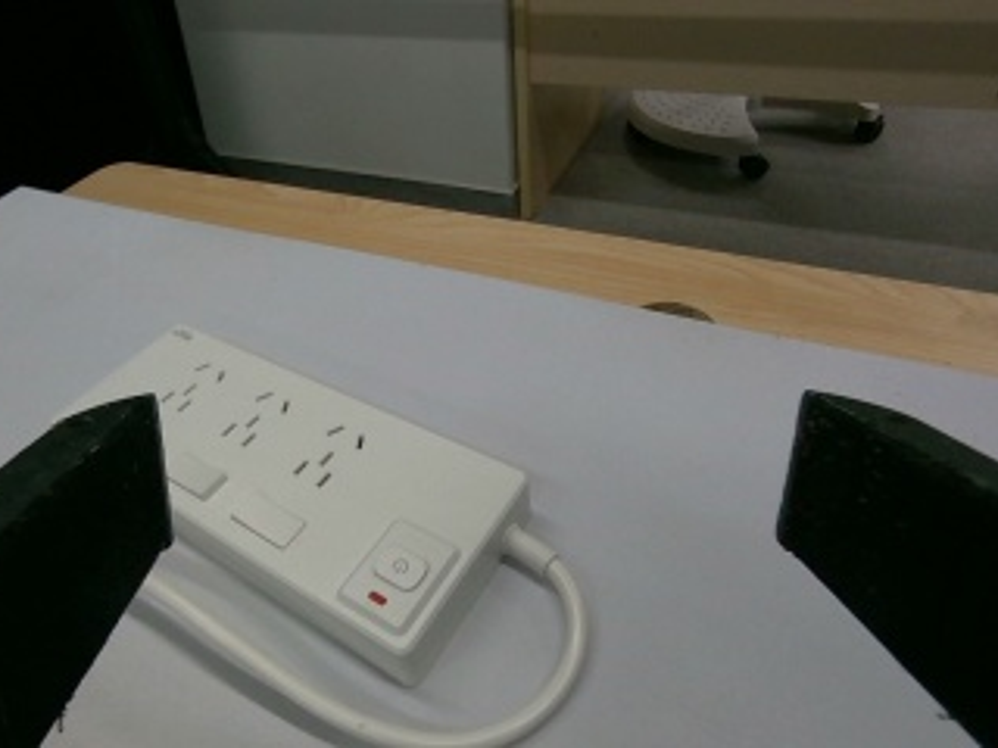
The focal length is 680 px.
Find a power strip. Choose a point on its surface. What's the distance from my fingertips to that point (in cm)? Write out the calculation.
Where the fingertips would meet: at (467, 413), depth ≈ 11.2 cm
Power strip: at (357, 512), depth ≈ 26.0 cm
Ahead = object depth − fingertip depth = 26.0 − 11.2 = 14.8 cm
Right of the fingertips ≈ -3.0 cm
Down from the fingertips ≈ 4.7 cm
Distance = √(ahead² + right² + down²) = √(14.8² + (-3.0)² + 4.7²) = 15.8 cm
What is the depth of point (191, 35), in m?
1.55
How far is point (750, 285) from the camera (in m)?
0.40
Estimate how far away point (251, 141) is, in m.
1.69
